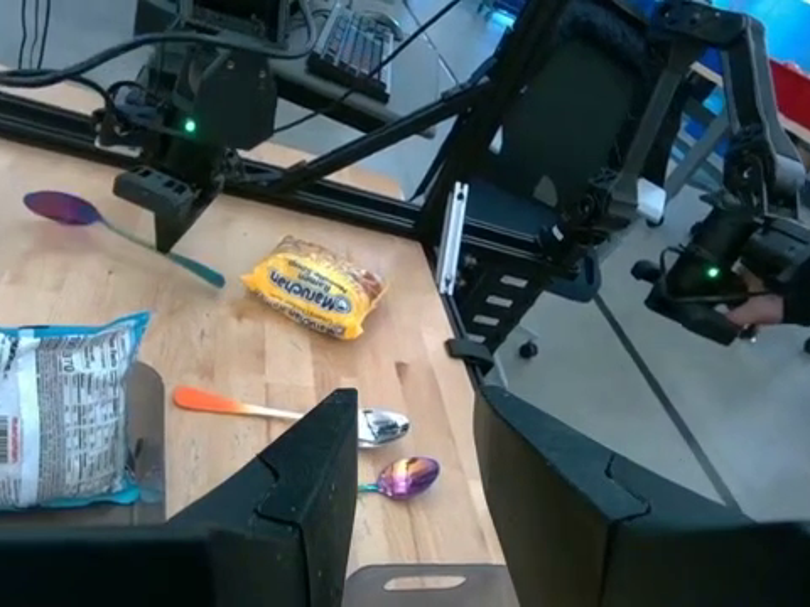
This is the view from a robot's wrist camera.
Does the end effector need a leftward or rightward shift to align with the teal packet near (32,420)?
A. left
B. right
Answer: A. left
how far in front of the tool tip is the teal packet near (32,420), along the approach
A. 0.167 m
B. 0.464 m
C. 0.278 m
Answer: A. 0.167 m
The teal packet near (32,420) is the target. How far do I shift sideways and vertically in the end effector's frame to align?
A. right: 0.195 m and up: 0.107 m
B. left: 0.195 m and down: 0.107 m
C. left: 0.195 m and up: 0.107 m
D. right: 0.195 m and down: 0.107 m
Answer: B. left: 0.195 m and down: 0.107 m
